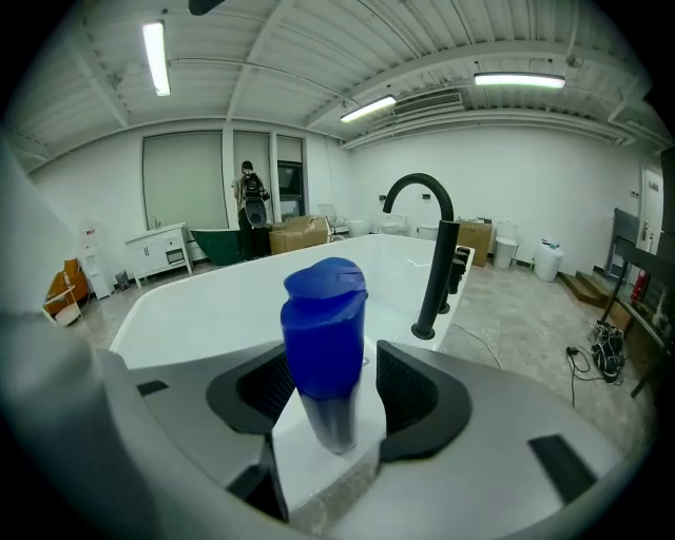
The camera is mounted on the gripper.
**Please compare pixel (292, 225) and pixel (232, 348) and say which is nearer to the camera.**
Pixel (232, 348).

**Judging from the image, how far is pixel (231, 259) from pixel (421, 236) in centimeters?**
Roughly 336 cm.

**Compute the depth difference, pixel (231, 259) minus pixel (218, 273). Give it in centimeters.**
Roughly 181 cm.

**Can you measure pixel (271, 127) to pixel (292, 225) in centimeters?**
Roughly 243 cm.

